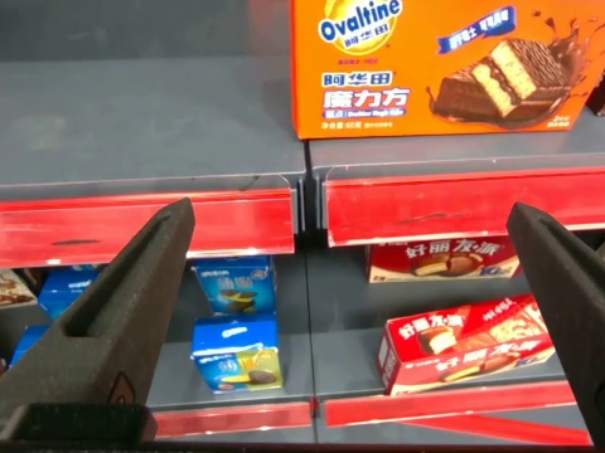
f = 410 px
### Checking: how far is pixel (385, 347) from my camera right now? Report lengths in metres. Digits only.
0.528

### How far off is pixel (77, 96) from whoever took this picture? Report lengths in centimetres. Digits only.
29.7

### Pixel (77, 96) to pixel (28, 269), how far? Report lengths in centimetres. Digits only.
40.0

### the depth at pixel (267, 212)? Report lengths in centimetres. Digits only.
24.2

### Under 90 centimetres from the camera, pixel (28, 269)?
Yes.

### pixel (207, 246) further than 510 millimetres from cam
No.

